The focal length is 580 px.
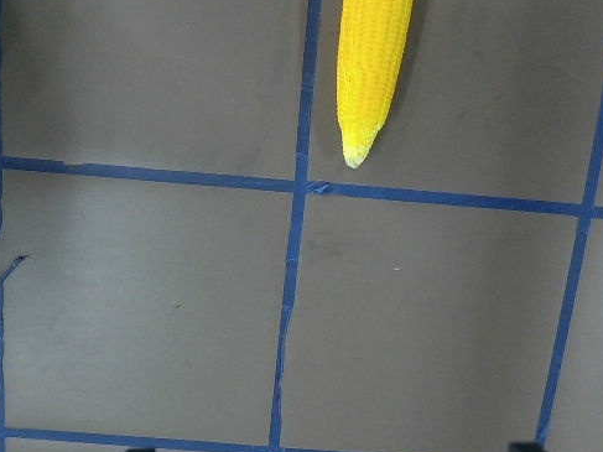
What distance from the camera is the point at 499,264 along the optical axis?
1.580 ft

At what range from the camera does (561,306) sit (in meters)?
0.49

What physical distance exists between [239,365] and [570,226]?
29.9 cm

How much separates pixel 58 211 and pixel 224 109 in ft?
0.52

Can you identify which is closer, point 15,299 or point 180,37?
point 180,37

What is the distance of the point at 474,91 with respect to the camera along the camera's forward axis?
0.46 metres

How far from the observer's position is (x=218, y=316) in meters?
0.48

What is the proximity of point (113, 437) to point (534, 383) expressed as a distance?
374mm

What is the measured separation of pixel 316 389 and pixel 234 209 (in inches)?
6.77

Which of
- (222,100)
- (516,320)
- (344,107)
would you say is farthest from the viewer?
(516,320)

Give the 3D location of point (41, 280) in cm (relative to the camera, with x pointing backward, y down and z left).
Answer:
(-47.1, 4.5, 21.6)

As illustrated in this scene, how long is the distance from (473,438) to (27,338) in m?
0.40

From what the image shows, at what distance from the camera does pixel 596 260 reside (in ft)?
1.59

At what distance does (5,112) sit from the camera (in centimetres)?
44.7

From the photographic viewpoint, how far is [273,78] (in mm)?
450

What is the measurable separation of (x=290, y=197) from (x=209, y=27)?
0.469ft

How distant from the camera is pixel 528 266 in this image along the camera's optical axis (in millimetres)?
483

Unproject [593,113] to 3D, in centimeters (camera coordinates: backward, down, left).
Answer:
(-46.2, -8.8, -23.0)

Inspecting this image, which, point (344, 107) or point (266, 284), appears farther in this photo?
point (266, 284)

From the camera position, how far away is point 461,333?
19.34 inches

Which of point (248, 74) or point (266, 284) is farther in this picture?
point (266, 284)

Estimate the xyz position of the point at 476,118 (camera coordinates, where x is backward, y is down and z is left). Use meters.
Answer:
(-0.460, -0.084, -0.137)

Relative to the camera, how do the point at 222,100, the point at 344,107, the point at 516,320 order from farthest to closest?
the point at 516,320
the point at 222,100
the point at 344,107
